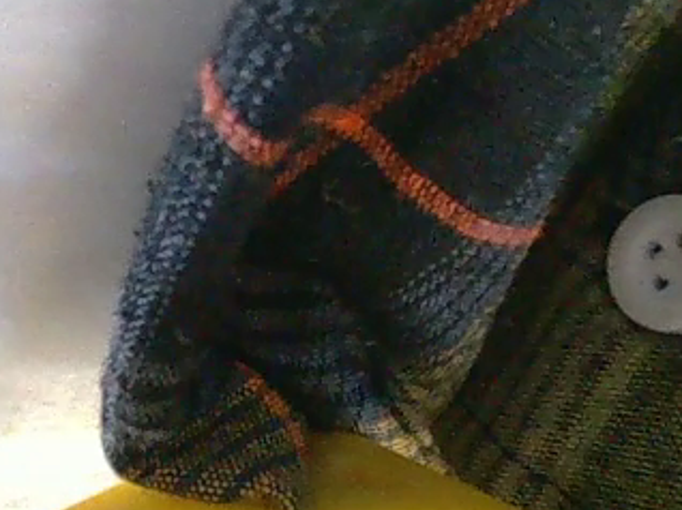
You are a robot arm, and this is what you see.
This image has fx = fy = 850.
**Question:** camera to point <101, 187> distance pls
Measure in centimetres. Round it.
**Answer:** That's 7 cm.

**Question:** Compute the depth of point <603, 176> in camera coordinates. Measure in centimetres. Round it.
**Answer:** 10 cm from the camera.

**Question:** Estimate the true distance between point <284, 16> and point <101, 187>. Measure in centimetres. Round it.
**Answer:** About 2 cm.

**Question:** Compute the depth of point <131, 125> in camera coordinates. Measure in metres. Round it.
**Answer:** Looks like 0.07 m.

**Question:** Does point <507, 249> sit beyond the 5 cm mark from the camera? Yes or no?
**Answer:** Yes

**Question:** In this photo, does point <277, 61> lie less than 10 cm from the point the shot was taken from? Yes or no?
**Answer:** Yes

